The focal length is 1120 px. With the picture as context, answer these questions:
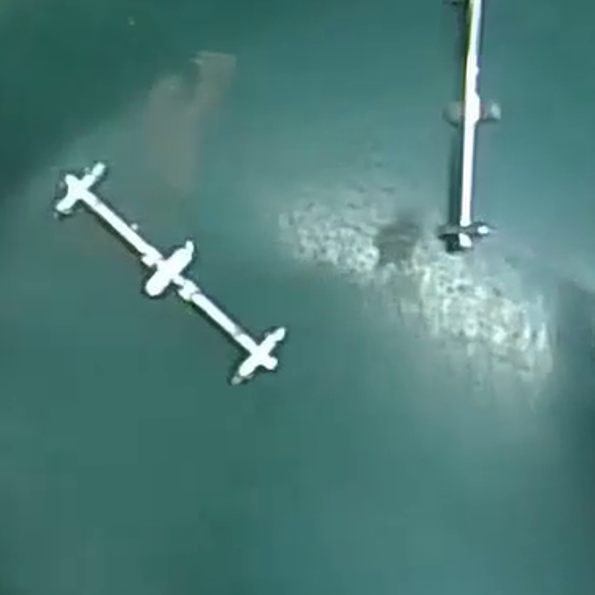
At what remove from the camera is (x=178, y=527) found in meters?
0.344

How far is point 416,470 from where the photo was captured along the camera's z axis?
34.9 cm

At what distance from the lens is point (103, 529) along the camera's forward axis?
13.30 inches

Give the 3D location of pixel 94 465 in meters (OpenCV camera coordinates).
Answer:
(-0.061, 0.050, 0.338)

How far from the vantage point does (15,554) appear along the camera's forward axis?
32.8 centimetres

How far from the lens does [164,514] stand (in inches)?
13.48

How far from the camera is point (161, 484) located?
344 mm

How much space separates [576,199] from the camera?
1.123ft

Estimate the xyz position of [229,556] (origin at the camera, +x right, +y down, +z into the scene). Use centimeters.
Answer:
(-2.1, 7.9, 34.6)

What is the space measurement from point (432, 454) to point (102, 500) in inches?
4.00

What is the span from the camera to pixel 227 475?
1.140 ft

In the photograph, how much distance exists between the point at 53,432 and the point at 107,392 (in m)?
0.019

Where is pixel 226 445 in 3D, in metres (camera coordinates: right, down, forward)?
(-0.022, 0.045, 0.346)

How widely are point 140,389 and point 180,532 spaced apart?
4.5 cm

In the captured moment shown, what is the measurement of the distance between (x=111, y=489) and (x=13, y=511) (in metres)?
0.029

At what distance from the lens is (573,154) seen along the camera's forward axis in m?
0.345

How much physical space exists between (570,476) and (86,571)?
5.76 inches

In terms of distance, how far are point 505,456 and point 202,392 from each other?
0.309ft
